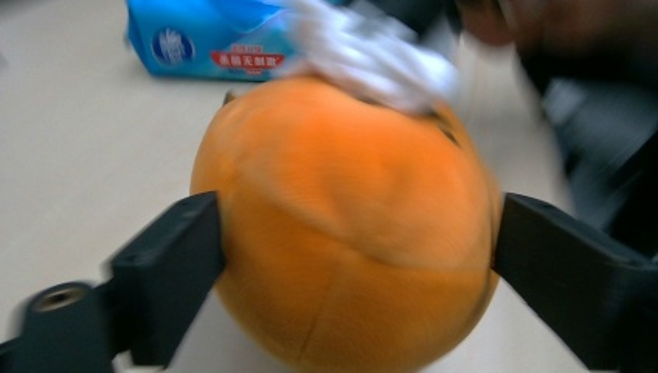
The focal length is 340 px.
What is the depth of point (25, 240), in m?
0.185
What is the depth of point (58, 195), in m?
0.206
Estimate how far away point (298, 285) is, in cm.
7.5
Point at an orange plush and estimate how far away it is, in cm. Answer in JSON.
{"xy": [359, 196], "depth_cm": 8.2}
